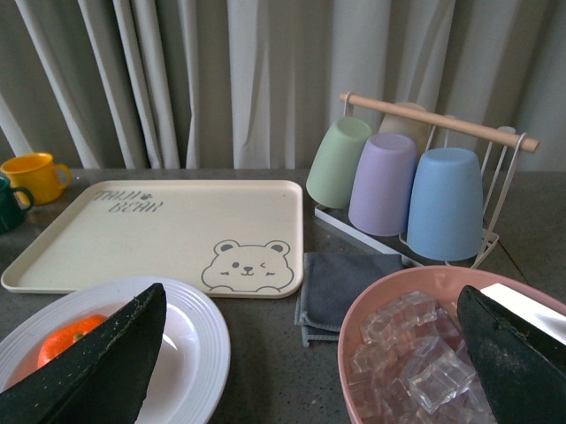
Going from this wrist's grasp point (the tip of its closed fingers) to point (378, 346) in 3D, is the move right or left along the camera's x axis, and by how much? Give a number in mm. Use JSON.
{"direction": "right", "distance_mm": 67}

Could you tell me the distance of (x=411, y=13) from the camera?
1.679ft

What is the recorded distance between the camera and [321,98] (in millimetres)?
620

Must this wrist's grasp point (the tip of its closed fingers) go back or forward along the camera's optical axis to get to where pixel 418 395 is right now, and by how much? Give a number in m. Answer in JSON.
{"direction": "forward", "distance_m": 0.148}

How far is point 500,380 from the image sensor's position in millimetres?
83

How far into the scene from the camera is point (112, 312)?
366 millimetres

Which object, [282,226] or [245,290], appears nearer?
[245,290]

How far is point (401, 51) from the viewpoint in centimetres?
54.7

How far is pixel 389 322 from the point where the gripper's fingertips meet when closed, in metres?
0.209

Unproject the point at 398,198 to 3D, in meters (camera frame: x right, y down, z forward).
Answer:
(0.126, -0.020, 0.385)

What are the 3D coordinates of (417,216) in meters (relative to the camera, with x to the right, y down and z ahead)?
(0.142, 0.001, 0.372)

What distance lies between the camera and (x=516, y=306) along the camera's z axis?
0.901ft

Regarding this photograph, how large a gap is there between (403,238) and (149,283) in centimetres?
30.3

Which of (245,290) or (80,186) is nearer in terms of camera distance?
(245,290)

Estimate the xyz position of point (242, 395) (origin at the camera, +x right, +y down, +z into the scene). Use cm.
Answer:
(-3.6, 16.0, 31.2)

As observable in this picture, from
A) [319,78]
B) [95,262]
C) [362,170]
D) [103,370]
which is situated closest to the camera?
[103,370]

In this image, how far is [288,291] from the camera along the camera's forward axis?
1.340 ft

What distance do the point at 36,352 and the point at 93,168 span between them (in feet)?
1.577

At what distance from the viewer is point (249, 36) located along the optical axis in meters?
0.528

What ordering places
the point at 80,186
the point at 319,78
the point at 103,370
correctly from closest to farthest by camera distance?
the point at 103,370
the point at 319,78
the point at 80,186

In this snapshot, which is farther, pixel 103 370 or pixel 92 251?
pixel 92 251

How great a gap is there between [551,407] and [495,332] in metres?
0.017

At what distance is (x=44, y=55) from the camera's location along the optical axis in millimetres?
571

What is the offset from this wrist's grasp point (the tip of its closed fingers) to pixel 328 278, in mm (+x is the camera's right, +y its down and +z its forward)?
(45, 51, 315)

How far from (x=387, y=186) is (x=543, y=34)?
442 millimetres

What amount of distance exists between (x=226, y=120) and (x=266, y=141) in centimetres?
8.6

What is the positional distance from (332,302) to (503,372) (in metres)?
0.310
